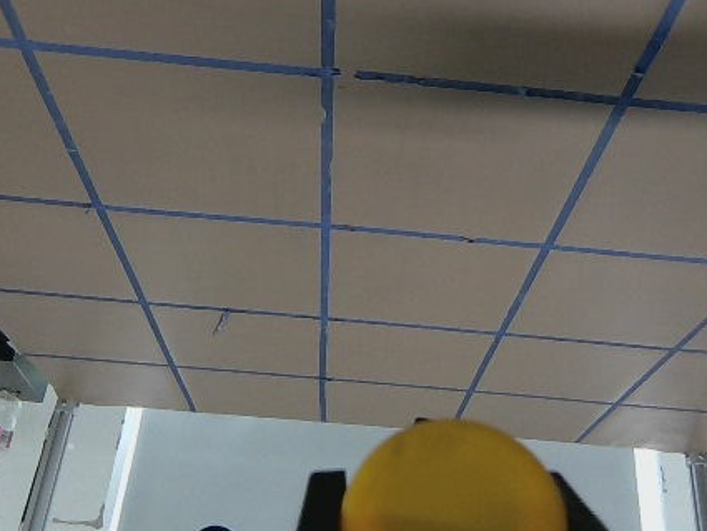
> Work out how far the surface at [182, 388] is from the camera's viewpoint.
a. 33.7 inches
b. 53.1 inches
b. 53.1 inches
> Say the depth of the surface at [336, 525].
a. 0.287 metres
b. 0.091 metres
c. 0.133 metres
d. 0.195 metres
c. 0.133 metres
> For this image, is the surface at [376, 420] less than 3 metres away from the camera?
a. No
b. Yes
b. Yes
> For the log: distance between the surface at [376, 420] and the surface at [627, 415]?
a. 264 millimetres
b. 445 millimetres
b. 445 millimetres
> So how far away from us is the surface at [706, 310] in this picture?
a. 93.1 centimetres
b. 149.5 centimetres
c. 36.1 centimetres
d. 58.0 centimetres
a. 93.1 centimetres
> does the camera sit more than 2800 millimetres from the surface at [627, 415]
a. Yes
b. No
b. No
